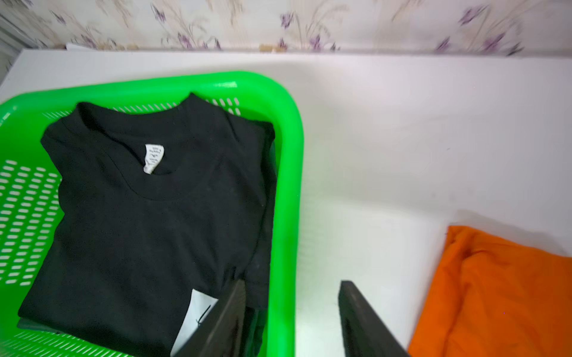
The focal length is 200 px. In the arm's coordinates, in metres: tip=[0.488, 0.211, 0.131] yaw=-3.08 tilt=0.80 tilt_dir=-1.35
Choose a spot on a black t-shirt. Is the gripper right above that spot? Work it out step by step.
Black t-shirt: pixel (155, 236)
Where the gripper would land: (297, 282)
Gap right in the picture ≈ -0.150 m
Gap up in the picture ≈ 0.029 m
Picture right, in the arm's axes = (cos(yaw), sin(yaw)) = (cos(-3.08), sin(-3.08)) = (-0.998, -0.062)
Picture up, in the arm's axes = (-sin(yaw), cos(yaw)) = (0.062, -0.998)
Move = gap right × picture right + gap up × picture up = -0.150 × (-0.998, -0.062) + 0.029 × (0.062, -0.998) = (0.151, -0.020) m
New position = tip + move = (0.488, 0.211) + (0.151, -0.020) = (0.639, 0.191) m
Length of the move = √(0.151² + (-0.020)²) = 0.152 m
Lined up (within 0.02 m)? 0.152 ≥ 0.02, so no
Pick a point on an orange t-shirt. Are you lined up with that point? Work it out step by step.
Orange t-shirt: pixel (497, 309)
Where the gripper would land: (297, 282)
Gap right in the picture ≈ 0.155 m
Gap up in the picture ≈ -0.025 m
Picture right, in the arm's axes = (cos(yaw), sin(yaw)) = (cos(-3.08), sin(-3.08)) = (-0.998, -0.062)
Picture up, in the arm's axes = (-sin(yaw), cos(yaw)) = (0.062, -0.998)
Move = gap right × picture right + gap up × picture up = 0.155 × (-0.998, -0.062) + (-0.025) × (0.062, -0.998) = (-0.156, 0.015) m
New position = tip + move = (0.488, 0.211) + (-0.156, 0.015) = (0.332, 0.226) m
Length of the move = √((-0.156)² + 0.015²) = 0.157 m
Lined up (within 0.02 m)? 0.157 ≥ 0.02, so no
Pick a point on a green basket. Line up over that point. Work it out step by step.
Green basket: pixel (249, 94)
Where the gripper would land: (297, 282)
Gap right in the picture ≈ -0.040 m
Gap up in the picture ≈ 0.136 m
Picture right, in the arm's axes = (cos(yaw), sin(yaw)) = (cos(-3.08), sin(-3.08)) = (-0.998, -0.062)
Picture up, in the arm's axes = (-sin(yaw), cos(yaw)) = (0.062, -0.998)
Move = gap right × picture right + gap up × picture up = -0.040 × (-0.998, -0.062) + 0.136 × (0.062, -0.998) = (0.048, -0.133) m
New position = tip + move = (0.488, 0.211) + (0.048, -0.133) = (0.536, 0.078) m
Length of the move = √(0.048² + (-0.133)²) = 0.141 m
Lined up before the move (within 0.02 m)? 0.141 ≥ 0.02, so no
